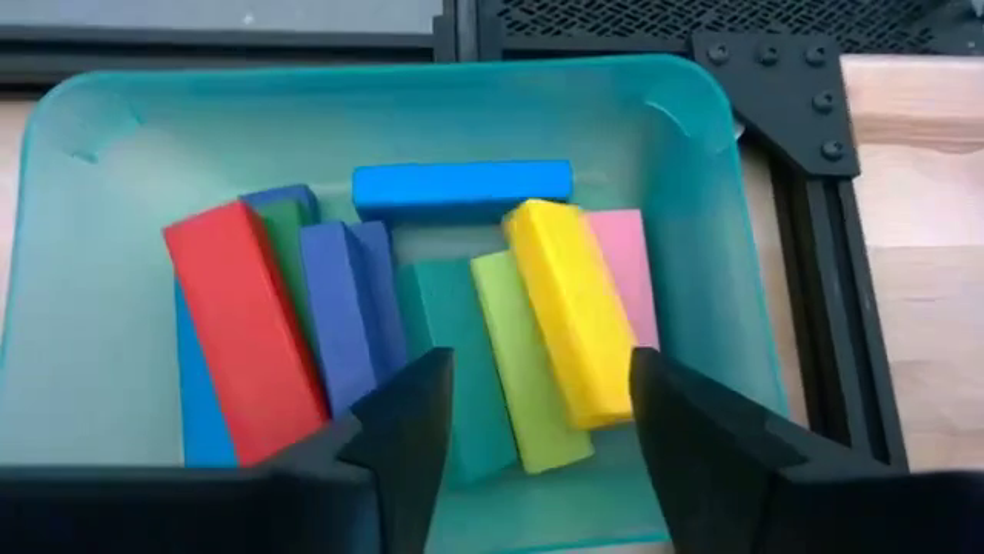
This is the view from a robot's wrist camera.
Q: Give me the range from the camera to the red bar at (243, 330). Give it in millimeters.
A: roughly 139 mm
Q: Give me the range from the camera to the blue bar at (463, 185). Give it in millimeters.
A: roughly 169 mm
Q: Give me the range from the camera to the teal tray at (93, 354). Give it in millimeters.
A: roughly 137 mm
Q: Give me the range from the camera to the yellow bar at (572, 310). Give it in millimeters.
A: roughly 156 mm
Q: What does the blue bar at (463, 185) measure lengthwise (millimeters)?
A: roughly 73 mm
